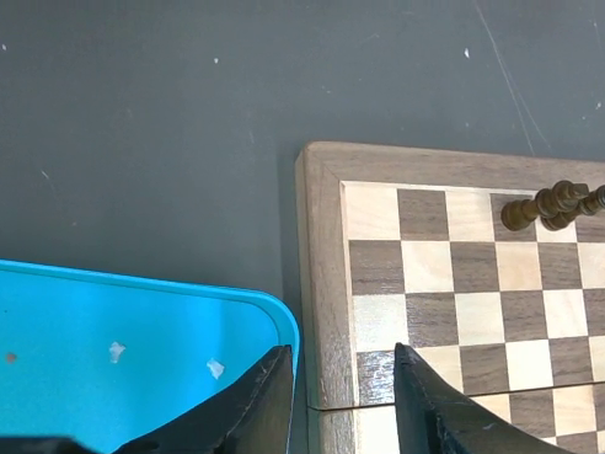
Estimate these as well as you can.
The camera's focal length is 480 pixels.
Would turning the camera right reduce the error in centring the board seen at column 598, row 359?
Yes
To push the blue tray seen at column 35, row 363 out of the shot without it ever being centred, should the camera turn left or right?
Right
